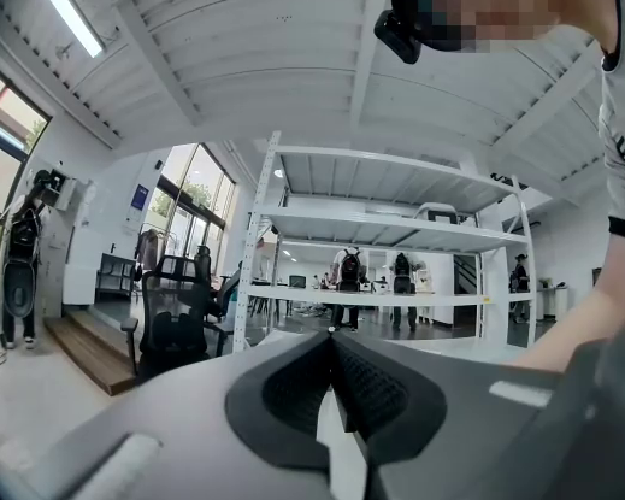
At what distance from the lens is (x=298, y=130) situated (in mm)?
1696

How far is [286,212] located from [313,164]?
46.5 cm

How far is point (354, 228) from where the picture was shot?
3.633ft

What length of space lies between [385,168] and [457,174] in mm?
490

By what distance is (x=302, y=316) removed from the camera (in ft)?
12.544

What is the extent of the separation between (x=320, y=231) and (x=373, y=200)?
0.646 m

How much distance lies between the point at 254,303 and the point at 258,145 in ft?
13.414

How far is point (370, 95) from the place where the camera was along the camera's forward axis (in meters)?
1.388

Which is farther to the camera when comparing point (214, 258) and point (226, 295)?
point (214, 258)

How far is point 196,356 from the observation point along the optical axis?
3.649 feet

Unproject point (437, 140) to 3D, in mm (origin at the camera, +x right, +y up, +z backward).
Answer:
(1392, 1246, -1577)

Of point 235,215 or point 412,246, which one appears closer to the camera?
point 412,246

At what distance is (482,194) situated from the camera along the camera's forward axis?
110.3 cm

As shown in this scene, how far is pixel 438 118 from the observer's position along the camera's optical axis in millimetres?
1428

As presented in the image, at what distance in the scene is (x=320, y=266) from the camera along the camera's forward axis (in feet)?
23.512

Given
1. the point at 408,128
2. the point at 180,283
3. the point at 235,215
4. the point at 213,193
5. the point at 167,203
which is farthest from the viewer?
the point at 235,215

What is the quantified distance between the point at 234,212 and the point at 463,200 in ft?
21.073

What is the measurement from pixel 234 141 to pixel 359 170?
190.52 inches

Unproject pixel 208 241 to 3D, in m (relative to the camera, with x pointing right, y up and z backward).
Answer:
(-3.270, 0.257, -5.361)

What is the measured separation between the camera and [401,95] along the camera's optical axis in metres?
1.306

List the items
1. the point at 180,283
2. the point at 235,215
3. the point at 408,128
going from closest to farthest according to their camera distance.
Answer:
the point at 180,283 < the point at 408,128 < the point at 235,215

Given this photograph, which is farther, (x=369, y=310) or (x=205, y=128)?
(x=369, y=310)

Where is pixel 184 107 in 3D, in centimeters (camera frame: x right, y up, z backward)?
(-141.6, 152.3, -144.9)
